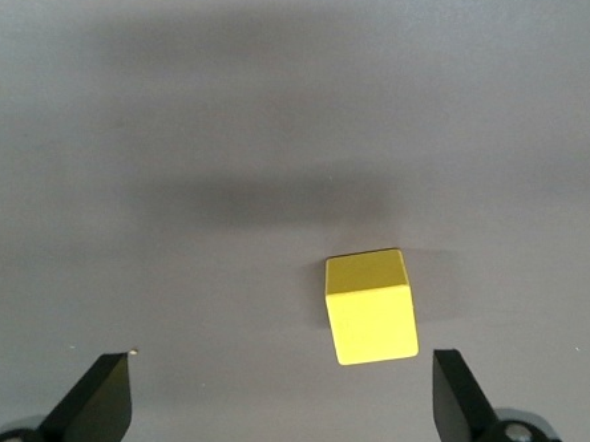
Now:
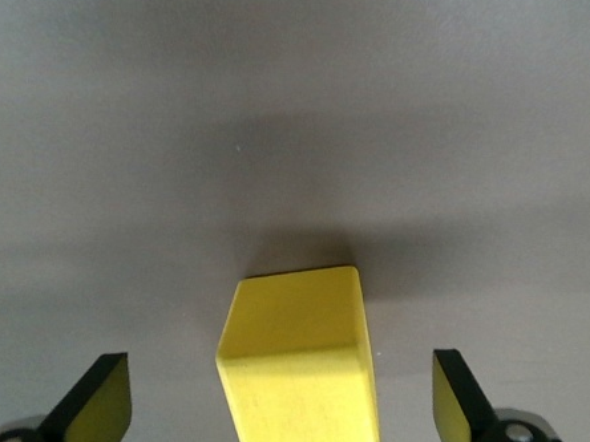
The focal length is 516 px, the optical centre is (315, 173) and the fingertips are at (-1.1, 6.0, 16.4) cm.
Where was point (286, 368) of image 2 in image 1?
[363, 298]
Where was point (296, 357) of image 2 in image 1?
[369, 291]
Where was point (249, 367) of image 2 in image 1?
[342, 298]
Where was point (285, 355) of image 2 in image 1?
[362, 290]
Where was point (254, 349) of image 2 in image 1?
[344, 288]
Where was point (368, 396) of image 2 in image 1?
[411, 316]
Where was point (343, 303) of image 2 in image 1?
[394, 266]
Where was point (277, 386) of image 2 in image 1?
[358, 311]
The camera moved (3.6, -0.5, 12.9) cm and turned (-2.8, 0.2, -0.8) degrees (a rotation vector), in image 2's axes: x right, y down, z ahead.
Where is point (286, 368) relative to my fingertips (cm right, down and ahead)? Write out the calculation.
Same point in image 1: (363, 298)
Lens distortion: small
With the camera's turn undone = (363, 298) rotated by (2.8, -0.2, 0.8) degrees = (359, 272)
Disparity in y = 272 − 368 = -96 px
Pixels from centre = 272 − 173 = 99 px
Depth = (focal length × move down − pixels from centre × move ahead) ÷ disparity = (516 × (-0.5) − 99 × 12.9) ÷ (-96) = (-258 − 1277.1) ÷ (-96) = -1535.1 ÷ (-96) = 16.0 cm
Right of the camera = (x − centre x) × depth ÷ focal length = (286 − 315) × 16.0 ÷ 516 = -0.9 cm
Down from the camera = (y − centre y) × depth ÷ focal length = (368 − 173) × 16.0 ÷ 516 = 6.0 cm
Offset = (right, down, depth) − fingertips = (-0.9, 6.0, 16.0) − (-1.1, 6.0, 16.4) = (0.2, 0.0, -0.4) cm
Between the fingers? yes
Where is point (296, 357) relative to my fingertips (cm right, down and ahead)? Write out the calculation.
Same point in image 1: (369, 291)
Lens distortion: small
With the camera's turn undone = (369, 291) rotated by (2.8, -0.2, 0.8) degrees = (365, 265)
Disparity in y = 265 − 357 = -92 px
Pixels from centre = 265 − 173 = 92 px
Depth = (focal length × move down − pixels from centre × move ahead) ÷ disparity = (516 × (-0.5) − 92 × 12.9) ÷ (-92) = (-258 − 1186.8) ÷ (-92) = -1444.8 ÷ (-92) = 15.7 cm
Right of the camera = (x − centre x) × depth ÷ focal length = (296 − 315) × 15.7 ÷ 516 = -0.6 cm
Down from the camera = (y − centre y) × depth ÷ focal length = (357 − 173) × 15.7 ÷ 516 = 5.6 cm
Offset = (right, down, depth) − fingertips = (-0.6, 5.6, 15.7) − (-1.1, 6.0, 16.4) = (0.5, -0.4, -0.7) cm
Between the fingers? yes
